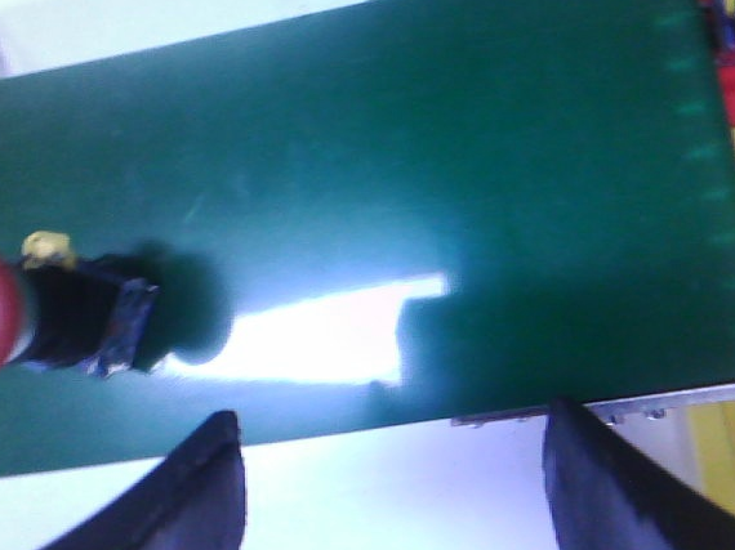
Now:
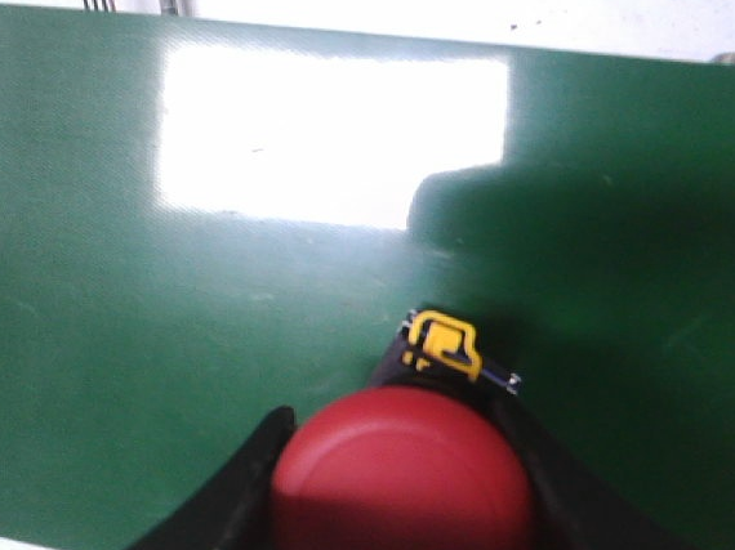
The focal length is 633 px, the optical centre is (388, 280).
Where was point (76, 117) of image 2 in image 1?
out of view
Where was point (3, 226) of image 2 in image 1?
out of view
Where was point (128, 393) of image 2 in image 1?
hidden
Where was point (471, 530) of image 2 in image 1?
on the gripper
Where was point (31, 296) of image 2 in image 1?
out of view
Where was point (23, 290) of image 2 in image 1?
out of view
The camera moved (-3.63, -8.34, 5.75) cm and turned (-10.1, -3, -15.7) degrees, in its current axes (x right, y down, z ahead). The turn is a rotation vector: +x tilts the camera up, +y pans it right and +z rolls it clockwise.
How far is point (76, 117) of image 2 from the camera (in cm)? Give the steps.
In image 1: out of view, so can't triangulate
Estimated depth ≈ 16.9 cm
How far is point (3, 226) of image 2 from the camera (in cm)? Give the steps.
In image 1: out of view, so can't triangulate
Estimated depth ≈ 17.6 cm
